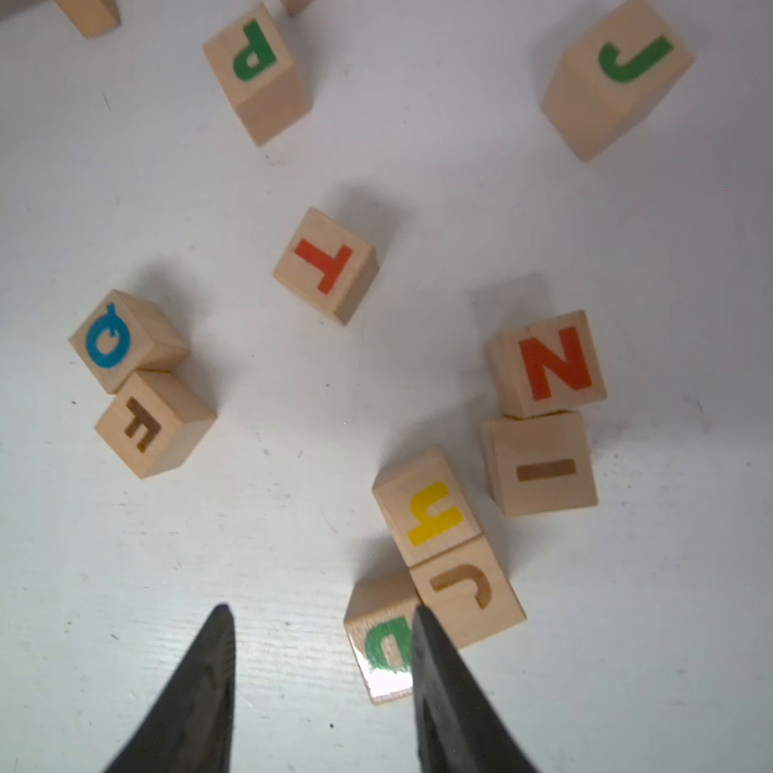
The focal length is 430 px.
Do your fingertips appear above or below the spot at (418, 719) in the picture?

above

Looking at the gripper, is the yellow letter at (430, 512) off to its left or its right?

right

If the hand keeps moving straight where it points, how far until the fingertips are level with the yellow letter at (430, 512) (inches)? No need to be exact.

approximately 2 in

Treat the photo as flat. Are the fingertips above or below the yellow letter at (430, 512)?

below

